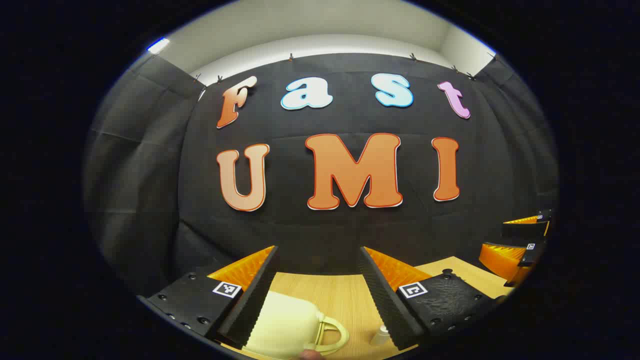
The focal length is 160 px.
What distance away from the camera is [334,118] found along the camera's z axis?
617mm

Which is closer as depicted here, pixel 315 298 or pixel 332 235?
pixel 315 298

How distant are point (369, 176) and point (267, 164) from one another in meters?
0.43

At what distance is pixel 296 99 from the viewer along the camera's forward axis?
0.64 m

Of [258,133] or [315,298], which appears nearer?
[315,298]

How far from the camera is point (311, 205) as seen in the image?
25.01 inches

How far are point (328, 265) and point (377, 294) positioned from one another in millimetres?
673

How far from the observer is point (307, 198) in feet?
2.13

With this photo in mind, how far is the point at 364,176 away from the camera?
60.6 cm

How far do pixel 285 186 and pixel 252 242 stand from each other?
1.201 feet

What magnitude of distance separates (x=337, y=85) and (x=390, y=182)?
0.55m

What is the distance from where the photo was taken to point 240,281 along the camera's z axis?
76 mm

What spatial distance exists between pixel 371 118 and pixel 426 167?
1.095 feet

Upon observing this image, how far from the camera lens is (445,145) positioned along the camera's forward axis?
523 millimetres

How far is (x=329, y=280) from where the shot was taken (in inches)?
23.19

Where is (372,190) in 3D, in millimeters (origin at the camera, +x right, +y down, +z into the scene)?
(207, 32, 604)

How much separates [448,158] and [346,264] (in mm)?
714

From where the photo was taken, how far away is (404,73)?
0.56 m

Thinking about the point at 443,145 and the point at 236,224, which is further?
the point at 236,224

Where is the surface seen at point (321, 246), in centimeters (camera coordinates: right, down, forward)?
(0.9, 31.4, 65.1)

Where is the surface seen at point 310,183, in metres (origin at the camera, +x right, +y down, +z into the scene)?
(-0.036, 0.001, 0.644)
